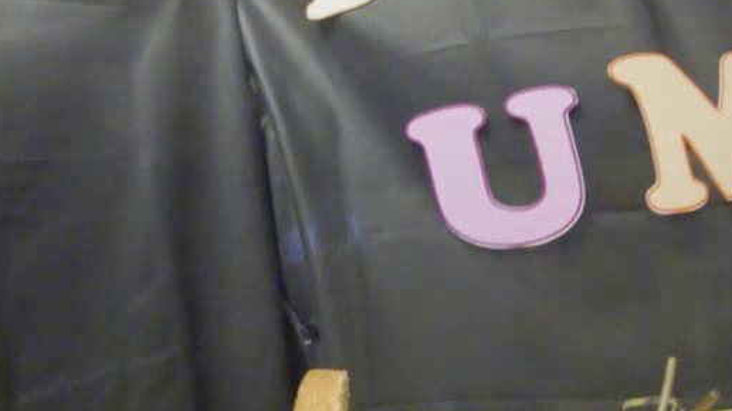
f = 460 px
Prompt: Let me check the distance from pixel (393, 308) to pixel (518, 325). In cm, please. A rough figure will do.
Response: around 26 cm

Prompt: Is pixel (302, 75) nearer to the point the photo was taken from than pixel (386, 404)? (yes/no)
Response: no

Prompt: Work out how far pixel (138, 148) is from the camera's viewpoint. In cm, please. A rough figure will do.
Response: around 77 cm

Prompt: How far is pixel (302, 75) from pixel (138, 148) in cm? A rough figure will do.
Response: around 46 cm

